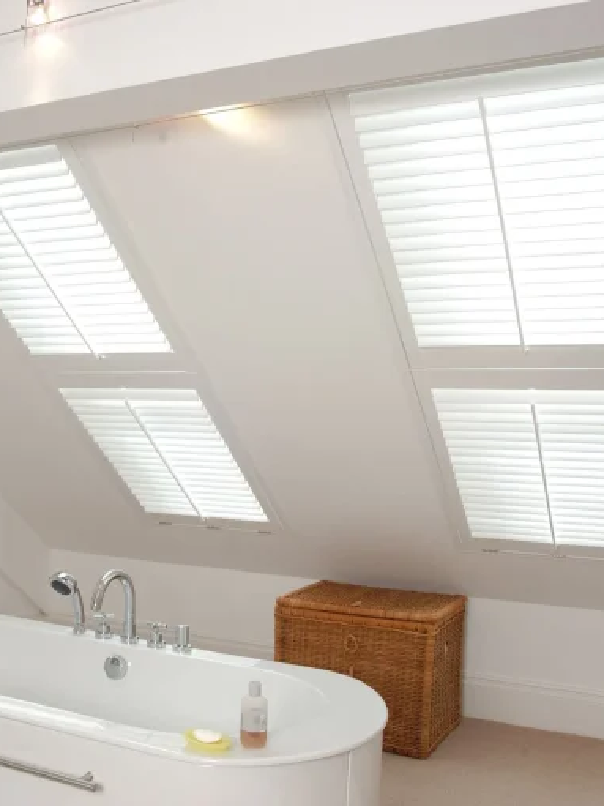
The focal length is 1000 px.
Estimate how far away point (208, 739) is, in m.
2.29
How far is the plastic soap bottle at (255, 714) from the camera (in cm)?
233.0
